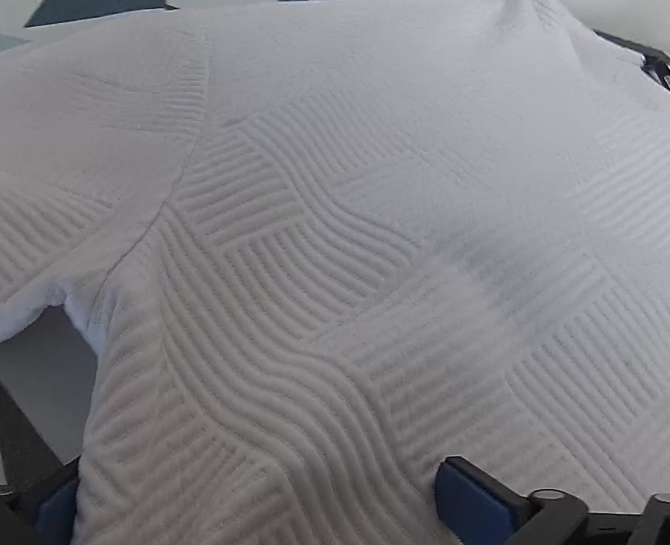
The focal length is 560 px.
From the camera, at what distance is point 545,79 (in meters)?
0.29

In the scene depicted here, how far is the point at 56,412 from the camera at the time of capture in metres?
0.16

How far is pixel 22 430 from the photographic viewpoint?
150 millimetres

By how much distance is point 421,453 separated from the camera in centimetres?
14.9

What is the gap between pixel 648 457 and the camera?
0.15 metres

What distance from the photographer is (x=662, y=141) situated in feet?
0.93

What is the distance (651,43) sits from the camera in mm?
421

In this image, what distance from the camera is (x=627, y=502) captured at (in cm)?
14.6
